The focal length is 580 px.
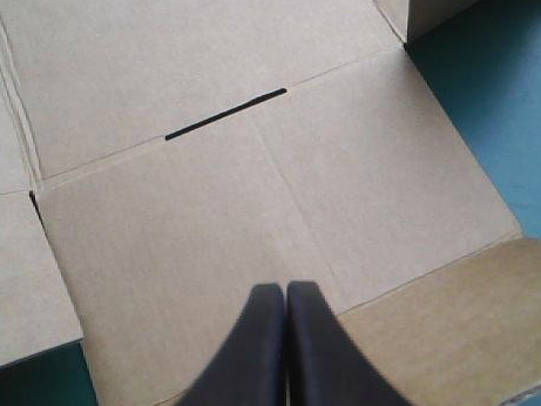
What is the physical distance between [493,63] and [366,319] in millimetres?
141

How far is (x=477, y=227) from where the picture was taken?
0.243 metres

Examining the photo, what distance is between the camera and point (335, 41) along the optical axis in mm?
283

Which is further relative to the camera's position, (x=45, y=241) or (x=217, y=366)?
(x=45, y=241)

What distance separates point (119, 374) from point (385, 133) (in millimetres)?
151

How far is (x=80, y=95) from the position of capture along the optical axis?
0.277m

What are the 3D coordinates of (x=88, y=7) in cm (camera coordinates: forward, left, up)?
(29.7, 9.3, 10.1)

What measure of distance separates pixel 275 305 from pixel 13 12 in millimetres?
261

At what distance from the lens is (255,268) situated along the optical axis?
0.792 ft

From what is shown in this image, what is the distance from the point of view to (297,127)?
0.265 meters

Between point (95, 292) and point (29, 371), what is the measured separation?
1.45 inches

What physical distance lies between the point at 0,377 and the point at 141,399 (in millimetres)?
56

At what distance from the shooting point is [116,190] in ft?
0.845

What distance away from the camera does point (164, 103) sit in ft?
0.898

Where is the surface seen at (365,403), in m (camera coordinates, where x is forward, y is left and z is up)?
(0.076, -0.012, -0.025)

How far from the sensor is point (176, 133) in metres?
0.268

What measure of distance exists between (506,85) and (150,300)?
187 mm

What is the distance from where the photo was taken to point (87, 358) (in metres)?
0.231

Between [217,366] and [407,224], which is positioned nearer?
[217,366]

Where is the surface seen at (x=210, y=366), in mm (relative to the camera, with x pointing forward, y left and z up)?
(86, 9, -24)

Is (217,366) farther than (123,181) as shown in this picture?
No
